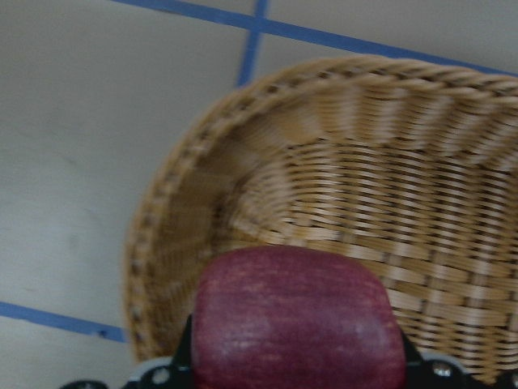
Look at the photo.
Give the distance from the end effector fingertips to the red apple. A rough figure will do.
43 millimetres

